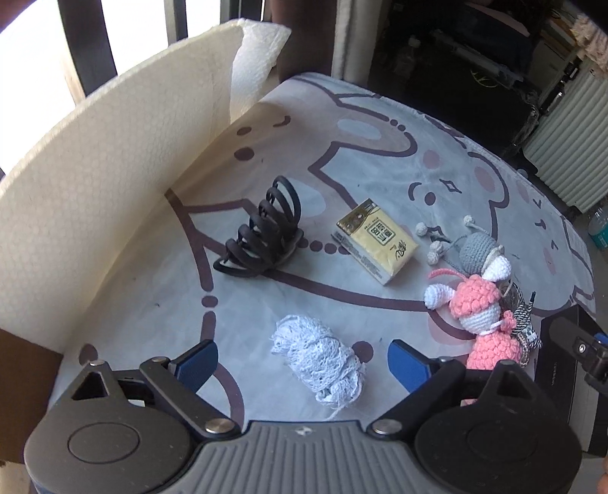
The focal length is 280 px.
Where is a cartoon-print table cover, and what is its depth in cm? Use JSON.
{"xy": [345, 144], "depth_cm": 34.6}
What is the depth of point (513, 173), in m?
0.38
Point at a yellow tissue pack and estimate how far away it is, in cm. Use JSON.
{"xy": [380, 246], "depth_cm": 25.7}
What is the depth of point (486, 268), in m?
0.25
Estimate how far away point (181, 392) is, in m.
0.07
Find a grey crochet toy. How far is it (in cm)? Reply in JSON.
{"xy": [480, 249], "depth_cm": 26.1}
